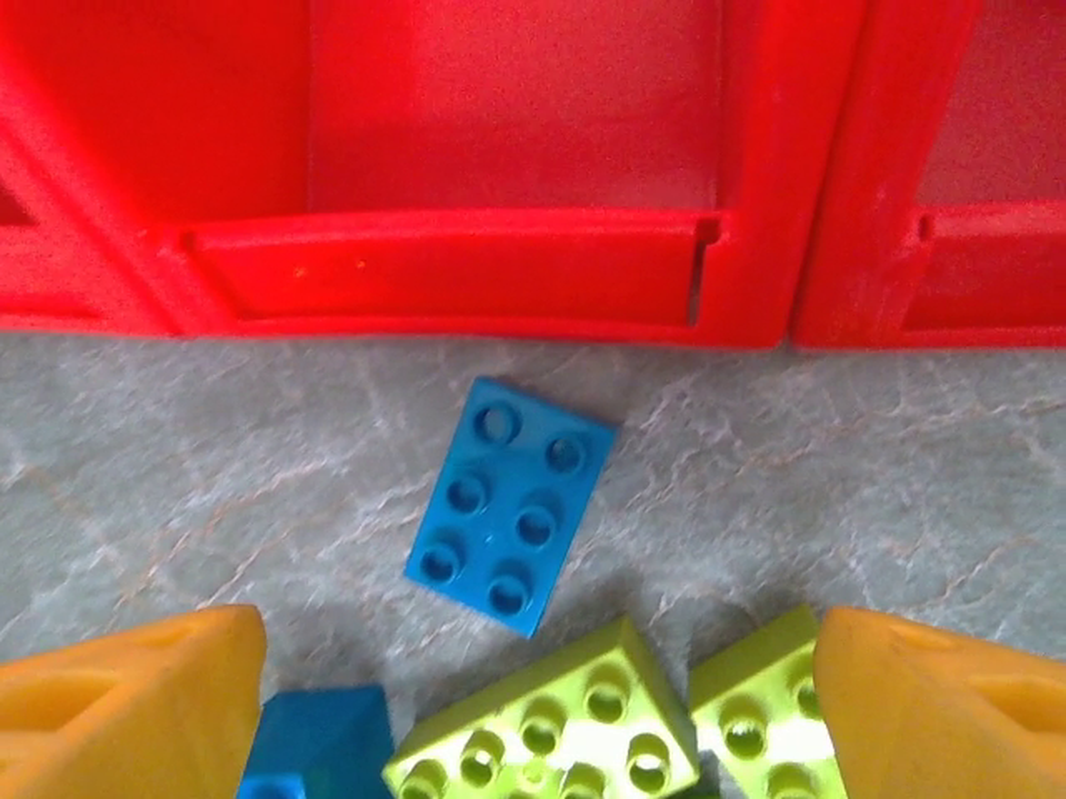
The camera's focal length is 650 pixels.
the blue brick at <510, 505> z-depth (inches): 5.4
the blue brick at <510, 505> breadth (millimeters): 31
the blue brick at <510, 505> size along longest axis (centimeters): 4.7
